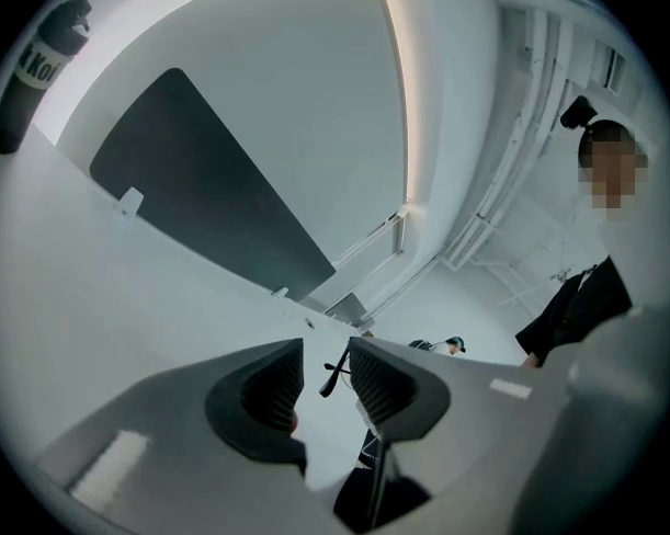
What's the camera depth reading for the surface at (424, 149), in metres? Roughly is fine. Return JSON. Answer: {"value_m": 0.70}
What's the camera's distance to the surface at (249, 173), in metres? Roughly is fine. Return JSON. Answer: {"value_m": 0.29}
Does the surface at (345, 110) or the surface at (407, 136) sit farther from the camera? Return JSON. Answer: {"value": "surface at (407, 136)"}
